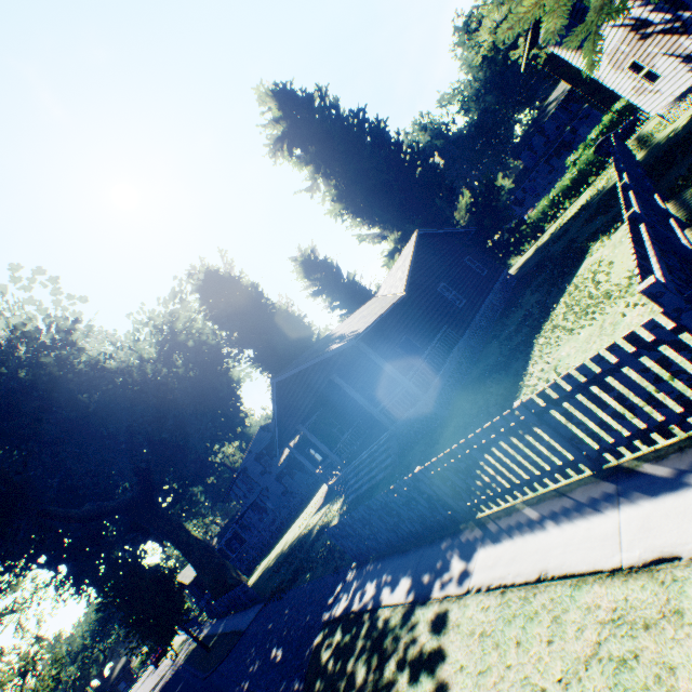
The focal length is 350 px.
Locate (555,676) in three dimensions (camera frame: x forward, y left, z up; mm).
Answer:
(3014, -1822, -2877)

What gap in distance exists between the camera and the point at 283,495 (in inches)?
1622

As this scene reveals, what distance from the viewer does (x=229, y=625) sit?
2039 centimetres

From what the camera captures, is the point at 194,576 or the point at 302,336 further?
the point at 194,576

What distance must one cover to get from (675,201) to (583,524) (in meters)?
9.76

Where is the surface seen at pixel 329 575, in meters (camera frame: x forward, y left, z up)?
(11.13, 0.54, -7.39)

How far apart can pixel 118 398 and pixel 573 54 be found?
117 ft

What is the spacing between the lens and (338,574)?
34.0 feet

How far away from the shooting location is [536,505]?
4855 millimetres

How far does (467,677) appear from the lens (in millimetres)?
3768

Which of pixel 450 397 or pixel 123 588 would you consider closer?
pixel 450 397

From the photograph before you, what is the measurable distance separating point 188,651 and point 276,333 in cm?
2756

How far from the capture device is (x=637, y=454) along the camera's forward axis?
4.14m

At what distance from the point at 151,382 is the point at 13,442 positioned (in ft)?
27.9

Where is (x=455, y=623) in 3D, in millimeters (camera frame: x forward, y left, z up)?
(4523, -1435, -3626)

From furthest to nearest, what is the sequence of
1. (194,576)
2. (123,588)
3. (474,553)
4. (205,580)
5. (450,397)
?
(194,576), (205,580), (123,588), (450,397), (474,553)

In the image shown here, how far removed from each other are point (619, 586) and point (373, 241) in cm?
2951

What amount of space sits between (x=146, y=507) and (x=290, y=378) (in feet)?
69.7

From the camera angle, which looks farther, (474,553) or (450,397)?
(450,397)

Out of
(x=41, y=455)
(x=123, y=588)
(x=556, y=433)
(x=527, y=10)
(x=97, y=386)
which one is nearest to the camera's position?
(x=527, y=10)

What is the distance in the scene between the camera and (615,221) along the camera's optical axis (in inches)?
500

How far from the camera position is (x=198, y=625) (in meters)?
39.9

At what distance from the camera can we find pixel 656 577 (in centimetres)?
289
